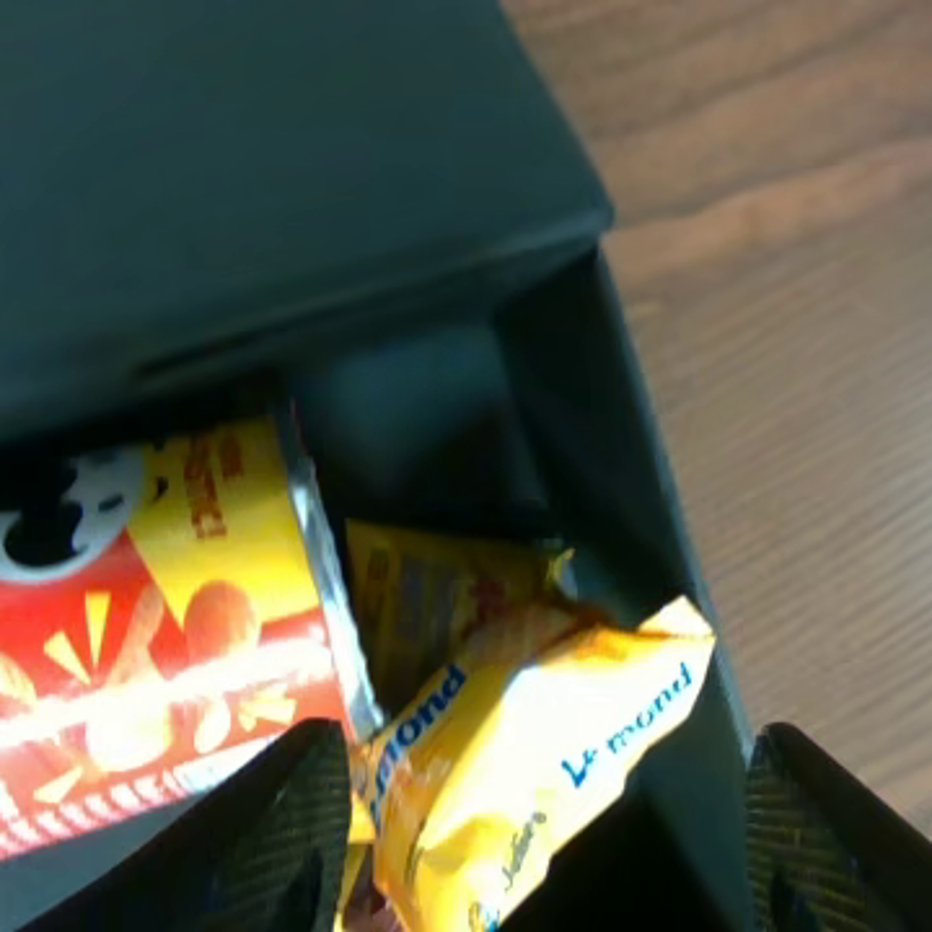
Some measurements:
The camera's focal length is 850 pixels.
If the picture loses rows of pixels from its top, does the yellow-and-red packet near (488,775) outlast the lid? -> yes
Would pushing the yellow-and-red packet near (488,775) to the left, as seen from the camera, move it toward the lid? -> yes
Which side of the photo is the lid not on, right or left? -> right
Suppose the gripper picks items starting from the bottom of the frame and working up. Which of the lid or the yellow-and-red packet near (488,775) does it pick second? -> the lid
